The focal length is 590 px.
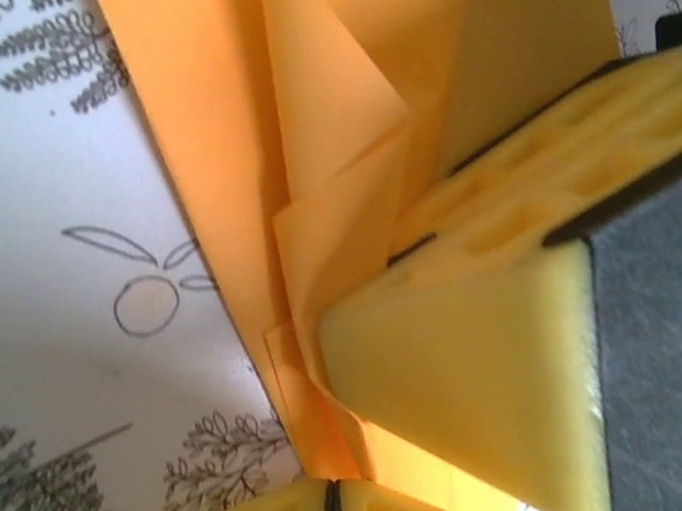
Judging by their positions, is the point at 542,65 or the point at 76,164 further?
the point at 542,65

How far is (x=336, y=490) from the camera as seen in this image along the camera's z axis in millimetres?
81

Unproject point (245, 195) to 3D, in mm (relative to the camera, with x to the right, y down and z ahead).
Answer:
(-13, -8, 80)

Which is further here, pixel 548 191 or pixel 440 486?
pixel 440 486

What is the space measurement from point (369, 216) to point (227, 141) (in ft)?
0.069

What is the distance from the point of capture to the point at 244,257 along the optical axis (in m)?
0.081

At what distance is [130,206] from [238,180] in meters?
0.014

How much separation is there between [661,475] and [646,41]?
0.376 ft

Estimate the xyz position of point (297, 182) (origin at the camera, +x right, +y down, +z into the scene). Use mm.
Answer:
(-6, -9, 77)

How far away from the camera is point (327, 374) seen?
8.5cm

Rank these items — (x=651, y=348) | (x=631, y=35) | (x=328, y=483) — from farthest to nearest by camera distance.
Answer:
(x=631, y=35), (x=328, y=483), (x=651, y=348)

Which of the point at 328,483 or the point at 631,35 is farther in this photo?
the point at 631,35

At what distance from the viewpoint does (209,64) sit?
0.074 metres

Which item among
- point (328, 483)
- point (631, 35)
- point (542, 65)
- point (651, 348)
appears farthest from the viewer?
point (631, 35)

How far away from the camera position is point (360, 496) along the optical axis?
0.080 meters

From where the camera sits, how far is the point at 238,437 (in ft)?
0.283

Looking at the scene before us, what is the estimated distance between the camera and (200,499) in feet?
0.275

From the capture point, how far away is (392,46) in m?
0.091

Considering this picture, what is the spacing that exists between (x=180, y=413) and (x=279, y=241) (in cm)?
2.8

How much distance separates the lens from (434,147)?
0.324 feet

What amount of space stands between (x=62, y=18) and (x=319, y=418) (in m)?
0.066

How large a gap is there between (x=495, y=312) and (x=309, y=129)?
1.26 inches

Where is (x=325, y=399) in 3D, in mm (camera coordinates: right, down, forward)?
(-2, 23, 94)
